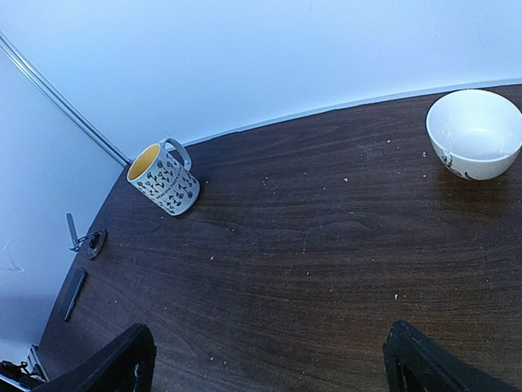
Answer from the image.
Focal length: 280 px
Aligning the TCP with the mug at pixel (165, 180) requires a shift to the left.
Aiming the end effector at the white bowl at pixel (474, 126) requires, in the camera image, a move up.
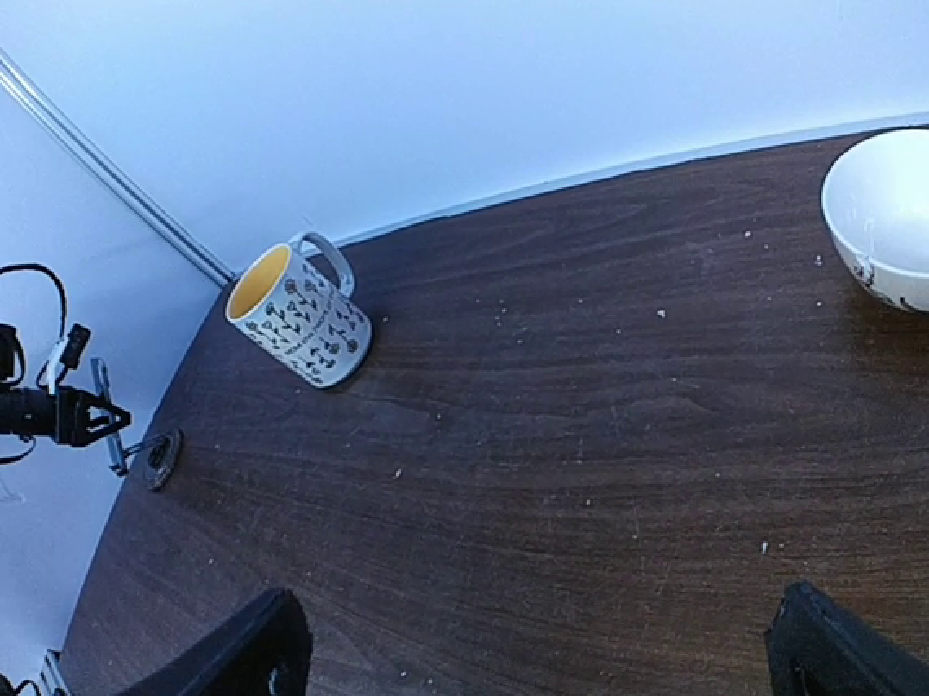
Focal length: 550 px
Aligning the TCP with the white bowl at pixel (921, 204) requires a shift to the right.
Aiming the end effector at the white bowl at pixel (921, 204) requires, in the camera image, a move up.
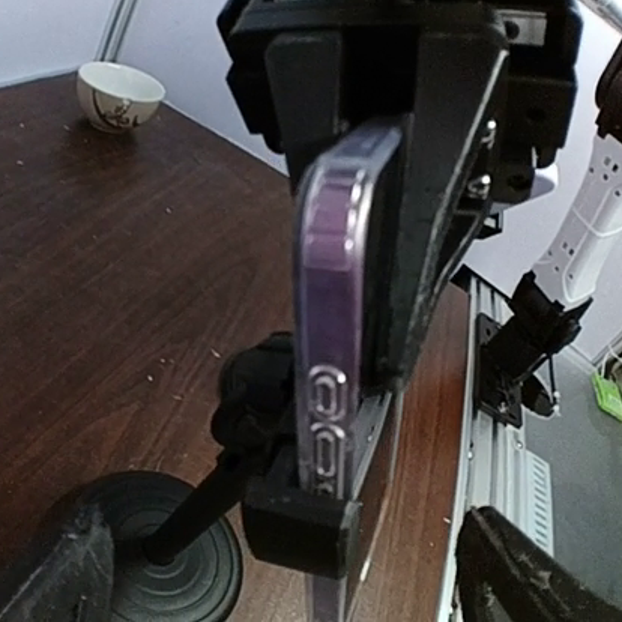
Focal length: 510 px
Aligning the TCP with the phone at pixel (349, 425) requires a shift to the right.
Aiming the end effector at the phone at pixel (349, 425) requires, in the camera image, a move up.
